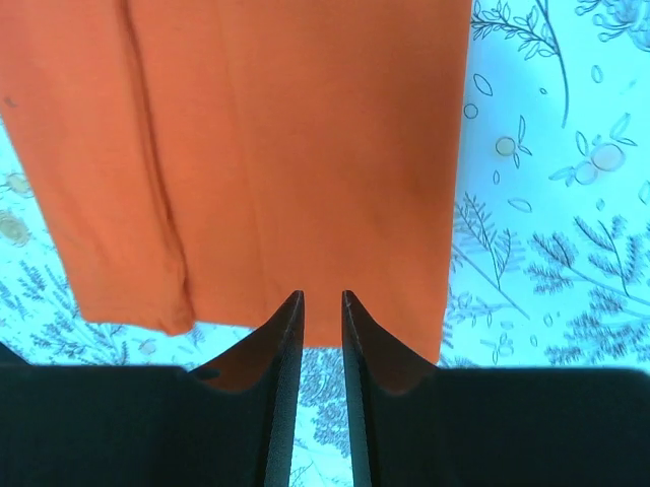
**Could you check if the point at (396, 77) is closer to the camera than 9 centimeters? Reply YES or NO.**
NO.

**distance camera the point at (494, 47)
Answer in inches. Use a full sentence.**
The point at (494, 47) sits 6.3 inches from the camera.

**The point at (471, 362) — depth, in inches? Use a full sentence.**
The point at (471, 362) sits 9.2 inches from the camera.

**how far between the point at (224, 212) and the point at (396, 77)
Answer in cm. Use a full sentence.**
The direct distance between the point at (224, 212) and the point at (396, 77) works out to 11.4 centimeters.

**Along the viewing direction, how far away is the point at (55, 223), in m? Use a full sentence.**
From the lens, the point at (55, 223) is about 0.252 meters away.

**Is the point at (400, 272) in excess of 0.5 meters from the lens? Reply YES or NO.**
NO.

